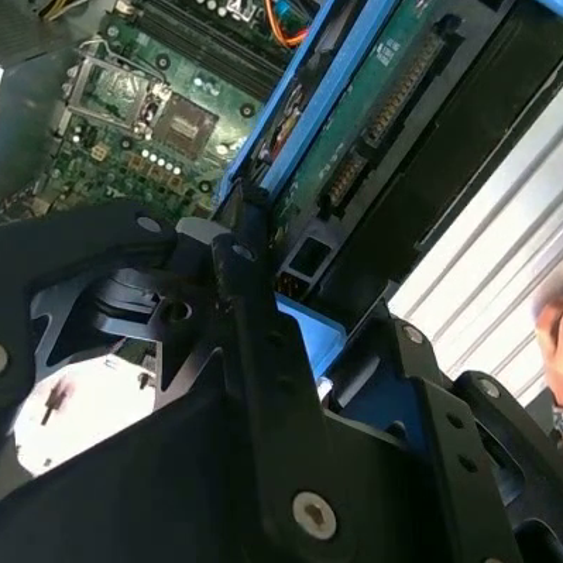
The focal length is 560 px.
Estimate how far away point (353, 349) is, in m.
0.135
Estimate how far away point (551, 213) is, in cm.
49.4
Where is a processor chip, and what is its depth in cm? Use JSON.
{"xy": [184, 126], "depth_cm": 45.6}
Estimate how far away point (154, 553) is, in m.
0.061
